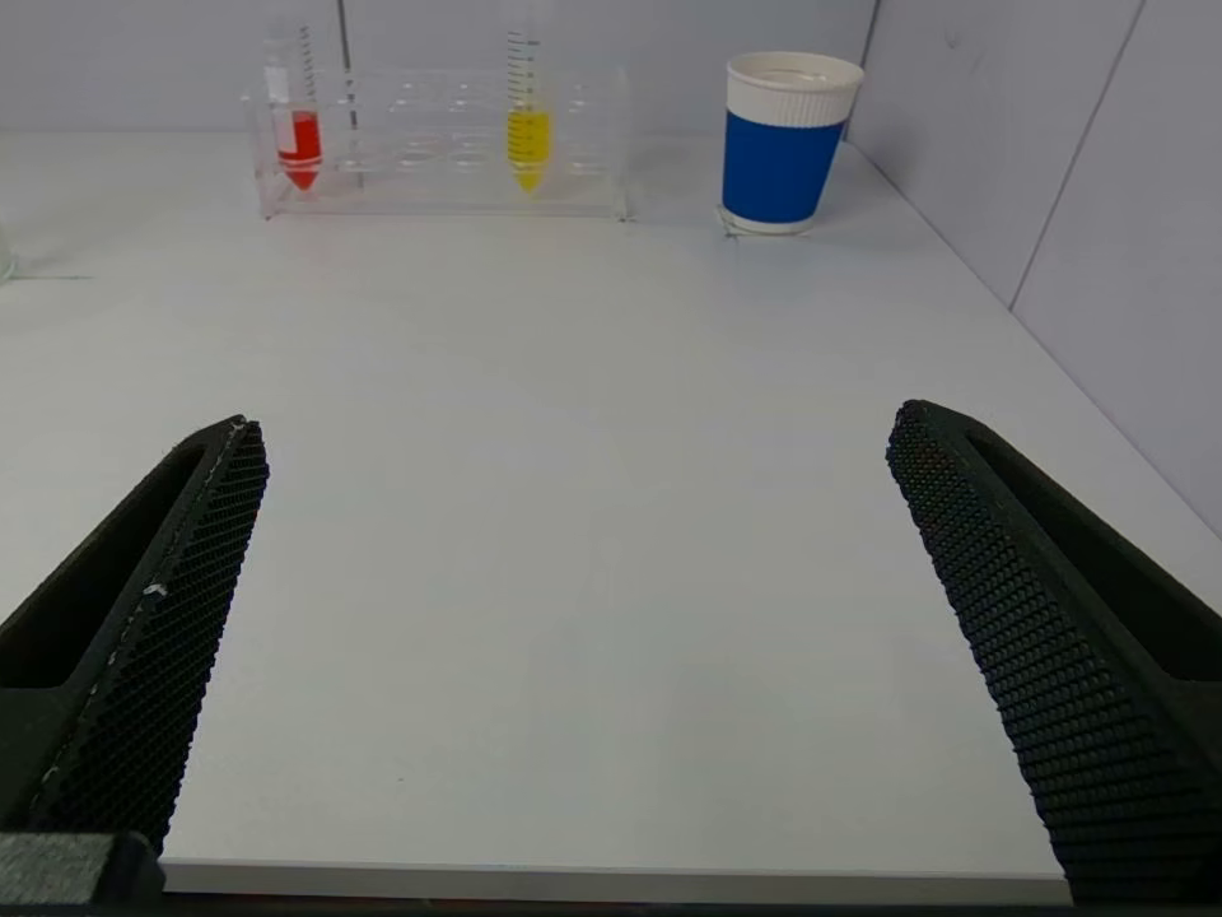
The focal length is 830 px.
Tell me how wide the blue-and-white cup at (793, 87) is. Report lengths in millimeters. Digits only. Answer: 63
